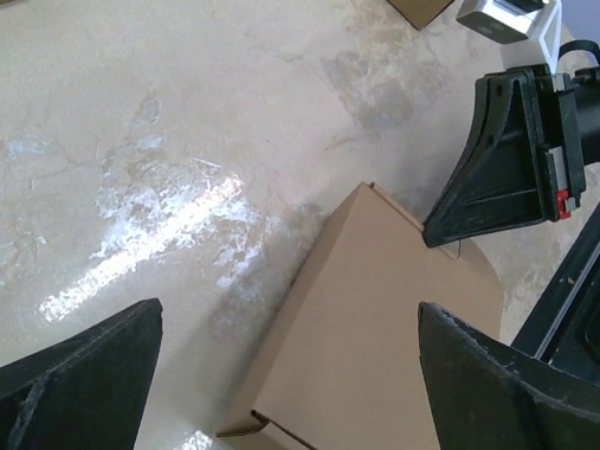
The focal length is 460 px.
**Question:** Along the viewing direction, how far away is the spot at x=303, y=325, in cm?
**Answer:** 25.0 cm

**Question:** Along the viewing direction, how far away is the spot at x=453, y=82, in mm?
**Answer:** 461 mm

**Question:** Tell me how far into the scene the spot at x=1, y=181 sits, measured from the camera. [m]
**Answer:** 0.266 m

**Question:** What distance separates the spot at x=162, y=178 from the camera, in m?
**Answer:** 0.307 m

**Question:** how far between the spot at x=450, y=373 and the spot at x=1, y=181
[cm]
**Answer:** 26.6 cm

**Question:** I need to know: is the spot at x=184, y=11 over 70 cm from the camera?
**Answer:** no

